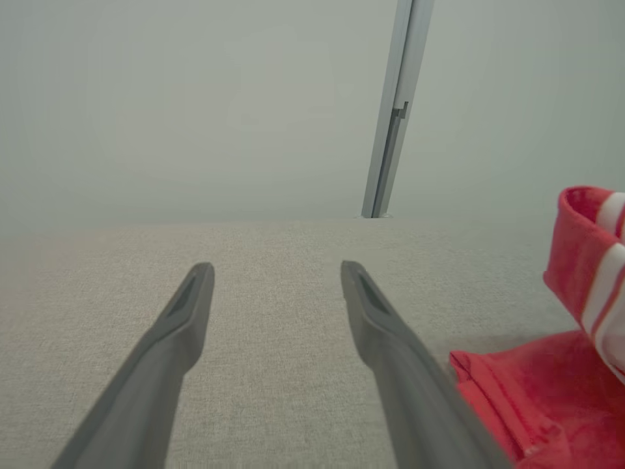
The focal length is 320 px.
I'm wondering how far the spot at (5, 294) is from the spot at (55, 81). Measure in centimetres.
About 40.8 centimetres.
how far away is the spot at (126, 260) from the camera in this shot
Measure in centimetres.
About 32.5 centimetres.
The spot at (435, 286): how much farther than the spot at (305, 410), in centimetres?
About 12.2 centimetres.
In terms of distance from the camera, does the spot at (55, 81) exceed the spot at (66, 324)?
Yes.
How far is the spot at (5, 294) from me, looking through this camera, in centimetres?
About 26.5 centimetres.
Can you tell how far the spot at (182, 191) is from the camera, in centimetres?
About 63.9 centimetres.
